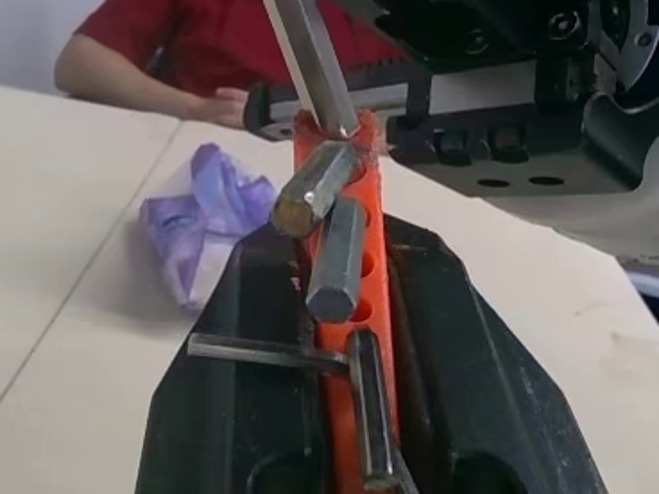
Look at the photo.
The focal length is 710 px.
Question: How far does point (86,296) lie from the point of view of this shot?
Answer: 15.9 in

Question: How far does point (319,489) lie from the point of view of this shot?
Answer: 2.4 in

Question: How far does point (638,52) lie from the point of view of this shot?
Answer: 4.8 in

